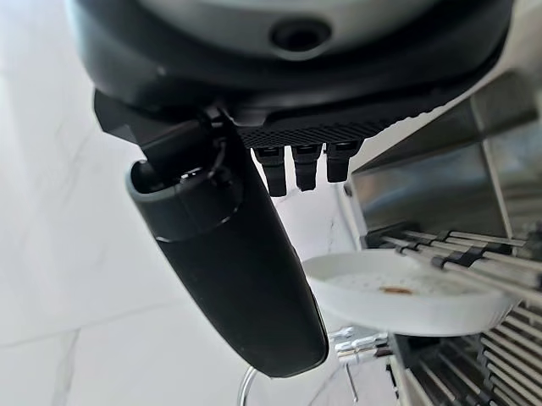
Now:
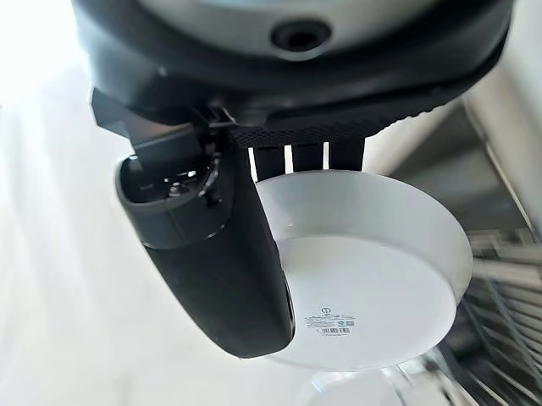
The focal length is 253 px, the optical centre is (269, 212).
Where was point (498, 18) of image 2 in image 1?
on the gripper
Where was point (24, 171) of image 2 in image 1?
out of view
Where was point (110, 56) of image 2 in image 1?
on the gripper
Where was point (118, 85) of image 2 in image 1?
on the gripper
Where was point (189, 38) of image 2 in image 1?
on the gripper
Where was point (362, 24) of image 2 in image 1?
on the gripper
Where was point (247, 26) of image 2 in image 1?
on the gripper
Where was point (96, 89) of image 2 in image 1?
on the gripper
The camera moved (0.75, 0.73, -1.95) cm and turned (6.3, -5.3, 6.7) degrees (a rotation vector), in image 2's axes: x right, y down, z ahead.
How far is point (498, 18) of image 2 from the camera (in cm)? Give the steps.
In image 1: it moves with the camera, so can't triangulate
Depth ≈ 4.3 cm
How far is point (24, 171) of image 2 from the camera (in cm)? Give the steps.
In image 1: out of view, so can't triangulate
Depth ≈ 63.3 cm
